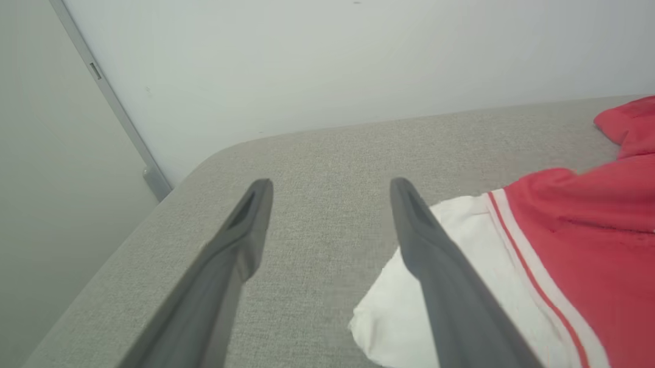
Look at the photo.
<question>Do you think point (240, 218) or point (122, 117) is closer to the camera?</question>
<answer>point (240, 218)</answer>
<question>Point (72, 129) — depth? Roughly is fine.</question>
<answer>0.64m</answer>
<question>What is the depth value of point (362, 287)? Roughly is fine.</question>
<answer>0.23m</answer>
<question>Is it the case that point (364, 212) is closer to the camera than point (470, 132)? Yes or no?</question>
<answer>yes</answer>
